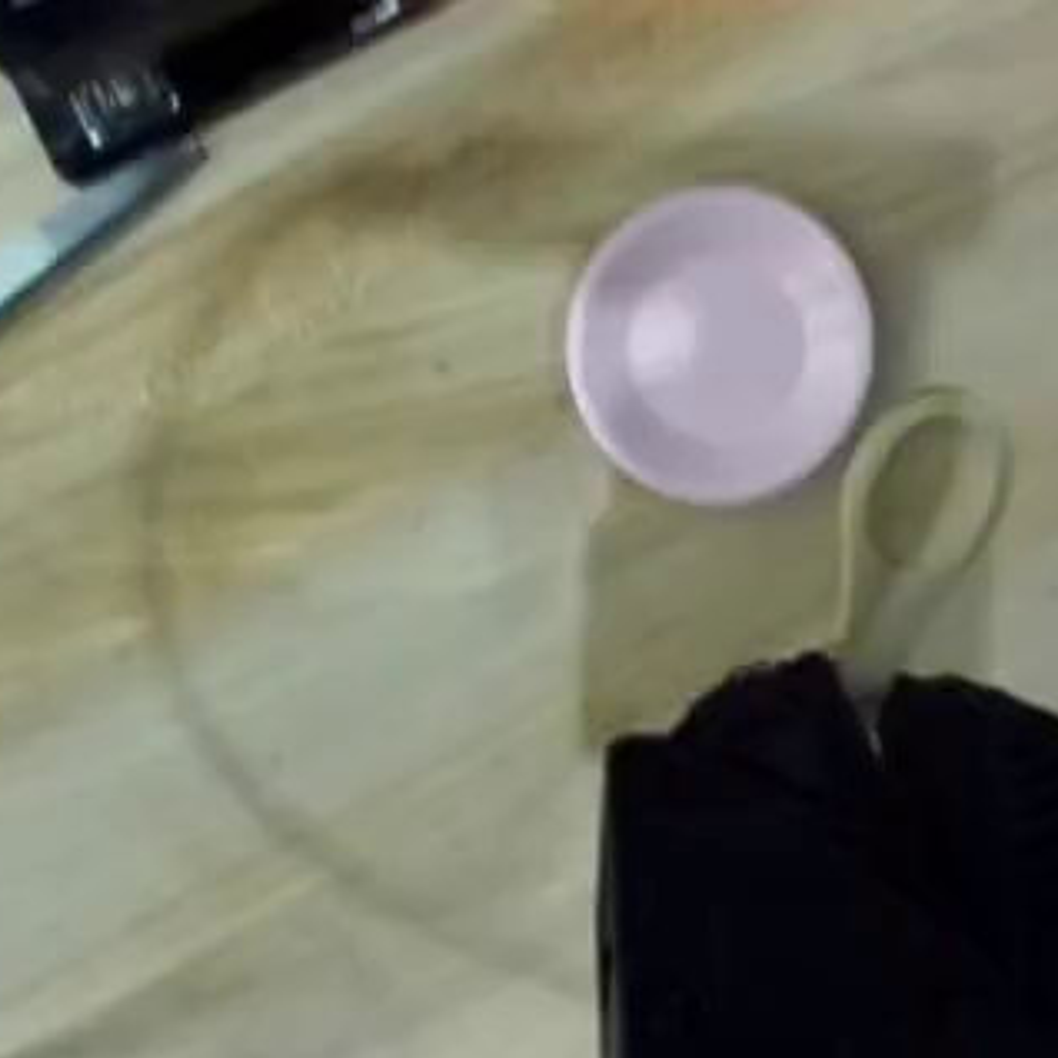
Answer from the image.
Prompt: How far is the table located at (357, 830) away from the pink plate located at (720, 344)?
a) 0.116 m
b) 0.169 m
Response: b) 0.169 m

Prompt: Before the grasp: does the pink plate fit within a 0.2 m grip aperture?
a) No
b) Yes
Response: b) Yes

